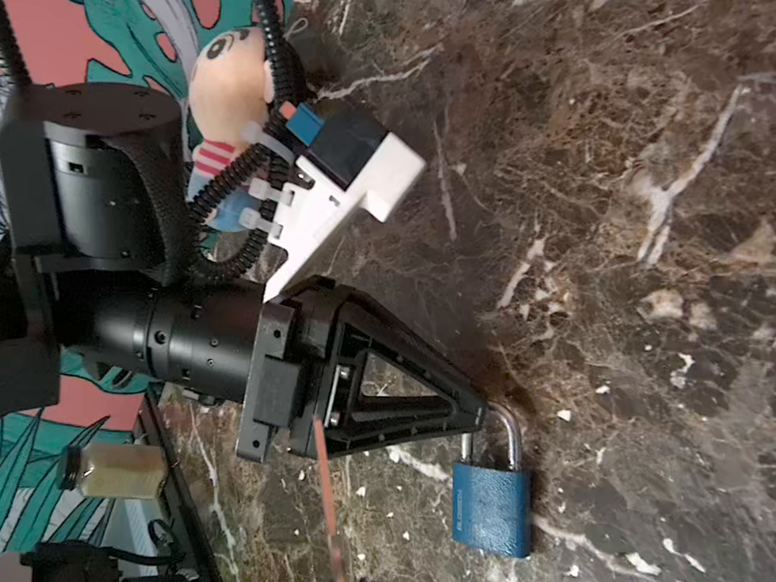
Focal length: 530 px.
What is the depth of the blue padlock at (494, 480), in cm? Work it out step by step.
Physical span ~ 3.5 cm
Endpoints: (452, 480), (529, 480)
Span in pixels = 529 - 452 = 77 px
Distance from the camera = focal length * physical span / span in pixels = 530 * 3.5 / 77 = 24.1 cm
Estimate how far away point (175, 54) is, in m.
0.593
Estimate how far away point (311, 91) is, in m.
0.503
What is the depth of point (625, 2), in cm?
25.4
